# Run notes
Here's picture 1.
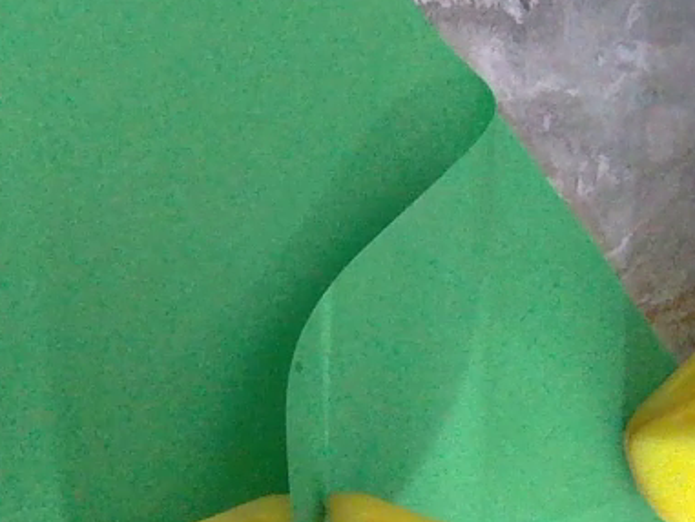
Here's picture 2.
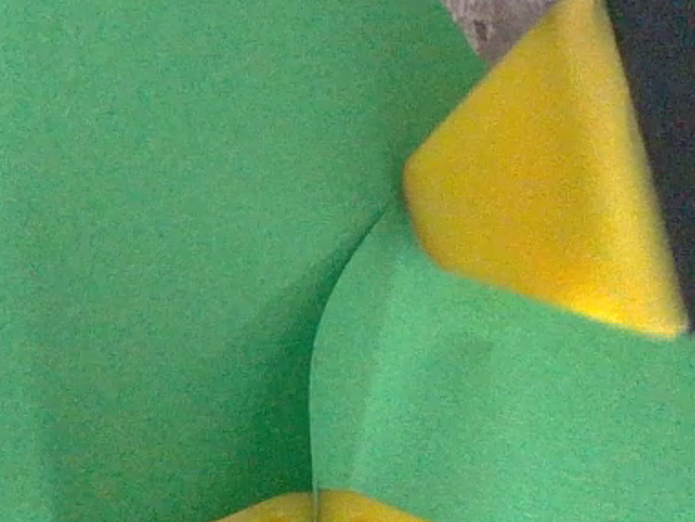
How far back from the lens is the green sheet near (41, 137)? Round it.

3 inches.

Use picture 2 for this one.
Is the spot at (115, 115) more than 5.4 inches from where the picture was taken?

Nope.

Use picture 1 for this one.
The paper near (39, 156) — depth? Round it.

3 inches.

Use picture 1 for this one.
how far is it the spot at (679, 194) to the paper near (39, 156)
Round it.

4 inches.

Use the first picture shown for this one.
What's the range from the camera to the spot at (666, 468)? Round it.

5 inches.

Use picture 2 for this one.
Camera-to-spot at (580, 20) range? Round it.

3 inches.

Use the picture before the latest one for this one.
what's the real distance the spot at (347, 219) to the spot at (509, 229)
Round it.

1 inch.

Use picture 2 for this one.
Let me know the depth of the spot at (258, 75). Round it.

4 inches.

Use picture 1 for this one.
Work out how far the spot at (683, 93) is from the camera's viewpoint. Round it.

5 inches.

